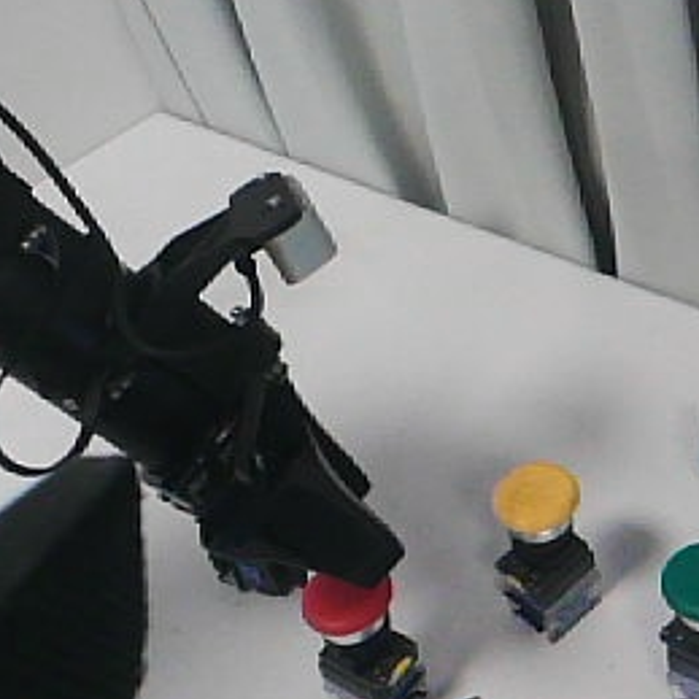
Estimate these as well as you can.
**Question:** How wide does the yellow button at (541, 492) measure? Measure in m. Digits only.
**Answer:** 0.037

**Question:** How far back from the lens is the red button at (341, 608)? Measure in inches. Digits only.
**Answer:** 21.2

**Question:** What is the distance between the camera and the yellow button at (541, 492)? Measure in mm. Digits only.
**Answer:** 570

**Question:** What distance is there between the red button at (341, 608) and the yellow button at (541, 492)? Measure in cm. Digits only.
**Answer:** 9.6

